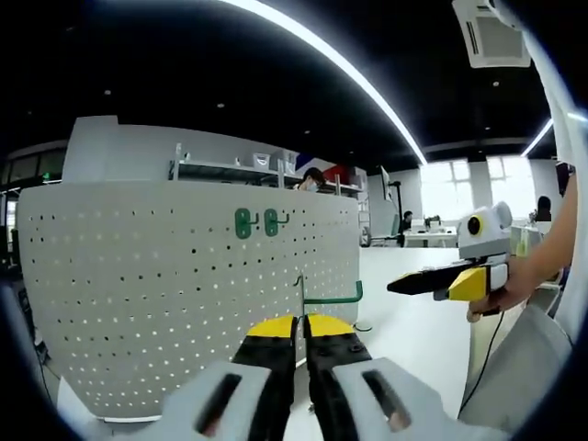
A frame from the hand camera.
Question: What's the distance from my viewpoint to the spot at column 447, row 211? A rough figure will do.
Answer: ~4.2 metres.

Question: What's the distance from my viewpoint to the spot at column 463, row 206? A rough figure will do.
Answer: ~3.9 metres.

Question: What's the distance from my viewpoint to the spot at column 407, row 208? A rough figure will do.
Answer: ~4.9 metres.

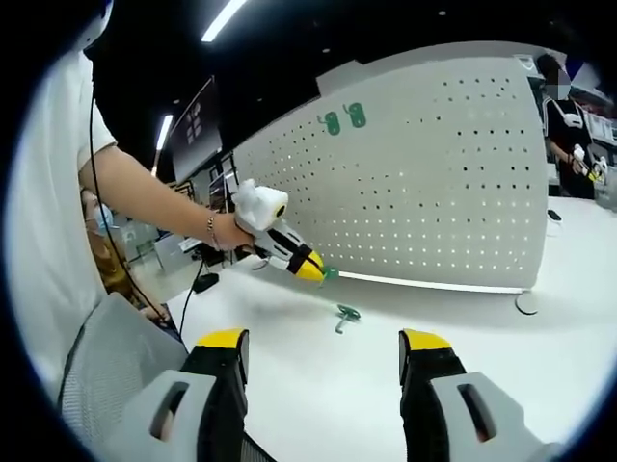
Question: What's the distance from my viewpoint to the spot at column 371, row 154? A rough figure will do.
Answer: ~0.3 metres.

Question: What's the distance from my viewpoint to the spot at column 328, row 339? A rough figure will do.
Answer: ~0.3 metres.

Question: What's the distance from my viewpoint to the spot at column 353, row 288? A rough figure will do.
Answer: ~0.4 metres.

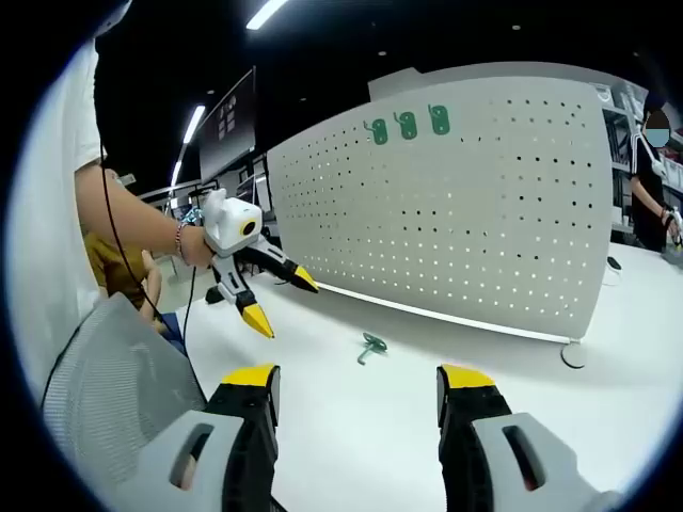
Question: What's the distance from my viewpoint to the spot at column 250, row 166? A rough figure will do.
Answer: ~0.9 metres.

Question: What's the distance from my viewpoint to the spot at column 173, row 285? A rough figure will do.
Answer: ~3.0 metres.

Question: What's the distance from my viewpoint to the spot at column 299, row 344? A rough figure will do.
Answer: ~0.3 metres.

